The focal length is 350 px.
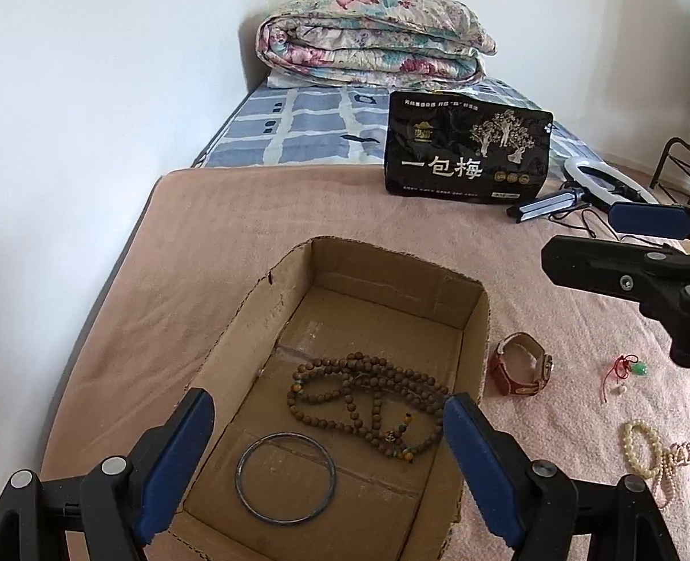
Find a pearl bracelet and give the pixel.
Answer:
(653, 459)

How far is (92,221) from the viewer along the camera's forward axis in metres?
0.332

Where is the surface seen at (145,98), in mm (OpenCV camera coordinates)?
(-293, -279, 416)

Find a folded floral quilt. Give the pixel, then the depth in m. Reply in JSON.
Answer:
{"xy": [370, 38], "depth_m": 0.881}

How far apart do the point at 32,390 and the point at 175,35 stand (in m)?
0.599

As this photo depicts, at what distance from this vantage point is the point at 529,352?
0.302m

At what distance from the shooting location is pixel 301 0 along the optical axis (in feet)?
2.574

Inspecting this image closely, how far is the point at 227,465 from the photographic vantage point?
8.65 inches

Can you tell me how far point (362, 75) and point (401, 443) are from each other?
1.044 m

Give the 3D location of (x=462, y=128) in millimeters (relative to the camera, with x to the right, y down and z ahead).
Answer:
(156, -201, 418)

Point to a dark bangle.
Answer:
(287, 479)

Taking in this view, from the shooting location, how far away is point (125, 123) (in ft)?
1.241

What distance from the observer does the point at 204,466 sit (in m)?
0.217

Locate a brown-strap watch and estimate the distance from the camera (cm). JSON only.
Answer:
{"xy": [522, 364], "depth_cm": 29.3}

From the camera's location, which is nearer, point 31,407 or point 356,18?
point 31,407

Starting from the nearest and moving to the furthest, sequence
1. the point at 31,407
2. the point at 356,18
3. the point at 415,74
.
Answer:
the point at 31,407 < the point at 356,18 < the point at 415,74

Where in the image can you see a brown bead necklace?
(364, 399)

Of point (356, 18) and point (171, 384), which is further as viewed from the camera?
point (356, 18)

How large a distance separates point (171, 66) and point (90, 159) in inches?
11.23

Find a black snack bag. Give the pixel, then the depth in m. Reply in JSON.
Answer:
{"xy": [467, 150], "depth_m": 0.434}

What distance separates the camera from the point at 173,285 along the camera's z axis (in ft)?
1.149

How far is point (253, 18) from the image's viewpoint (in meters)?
0.922

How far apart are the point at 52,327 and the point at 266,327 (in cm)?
22.9
